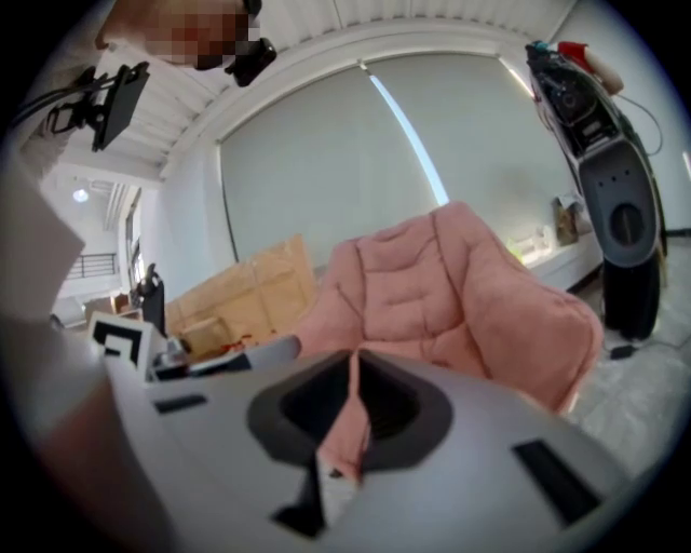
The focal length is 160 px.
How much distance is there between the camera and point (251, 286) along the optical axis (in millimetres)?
959

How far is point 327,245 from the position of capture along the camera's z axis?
43.73 inches

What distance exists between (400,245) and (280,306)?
29.79 inches

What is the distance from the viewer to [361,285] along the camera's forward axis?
670 mm

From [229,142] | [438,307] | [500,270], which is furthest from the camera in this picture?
[229,142]

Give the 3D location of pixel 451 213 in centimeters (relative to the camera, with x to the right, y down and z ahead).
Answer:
(38.7, -22.2, 53.4)

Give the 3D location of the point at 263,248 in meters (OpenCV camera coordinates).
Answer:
(-0.691, -0.188, 1.223)

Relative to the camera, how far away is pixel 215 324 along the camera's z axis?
935 millimetres

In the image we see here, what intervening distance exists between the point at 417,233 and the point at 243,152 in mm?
1720

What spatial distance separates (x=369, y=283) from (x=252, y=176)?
1.391 metres

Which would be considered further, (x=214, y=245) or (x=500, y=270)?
(x=214, y=245)

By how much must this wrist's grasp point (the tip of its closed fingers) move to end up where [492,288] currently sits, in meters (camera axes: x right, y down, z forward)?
(0.276, -0.021, 0.139)

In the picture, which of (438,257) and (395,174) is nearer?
(438,257)

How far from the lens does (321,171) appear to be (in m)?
1.060

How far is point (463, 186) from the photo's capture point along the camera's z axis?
0.866m

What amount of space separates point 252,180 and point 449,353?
1.707 metres

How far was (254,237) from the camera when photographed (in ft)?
4.045

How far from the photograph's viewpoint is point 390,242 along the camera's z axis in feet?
2.204

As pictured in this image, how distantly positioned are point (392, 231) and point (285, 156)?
1.118 meters

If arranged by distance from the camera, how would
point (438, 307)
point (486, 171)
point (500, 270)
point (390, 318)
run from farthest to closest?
point (486, 171)
point (390, 318)
point (438, 307)
point (500, 270)

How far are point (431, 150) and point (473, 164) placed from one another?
31.0 centimetres

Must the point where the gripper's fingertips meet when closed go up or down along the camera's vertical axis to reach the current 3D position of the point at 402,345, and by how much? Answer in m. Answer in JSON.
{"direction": "down", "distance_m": 0.179}

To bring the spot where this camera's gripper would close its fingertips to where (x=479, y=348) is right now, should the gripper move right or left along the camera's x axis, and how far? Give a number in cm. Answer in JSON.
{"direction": "right", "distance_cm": 26.8}

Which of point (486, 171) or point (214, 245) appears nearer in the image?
point (486, 171)

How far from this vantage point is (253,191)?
1.195 m

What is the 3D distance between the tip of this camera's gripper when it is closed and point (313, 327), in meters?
0.334

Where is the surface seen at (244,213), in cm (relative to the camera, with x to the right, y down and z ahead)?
(-91.5, -51.4, 123.3)
